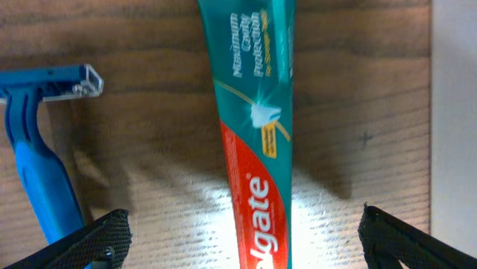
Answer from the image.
(1) Were the blue razor @ (32, 86) swapped with the toothpaste tube @ (247, 25), would the blue razor @ (32, 86) move toward the right side of the frame?
Solution: yes
(2) If the toothpaste tube @ (247, 25) drifted to the left in the image, would it gain clearance from the blue razor @ (32, 86)?
Solution: no
(3) Rejecting the object shown higher in the frame, which of the blue razor @ (32, 86) or the toothpaste tube @ (247, 25) would be chosen?
Solution: the blue razor
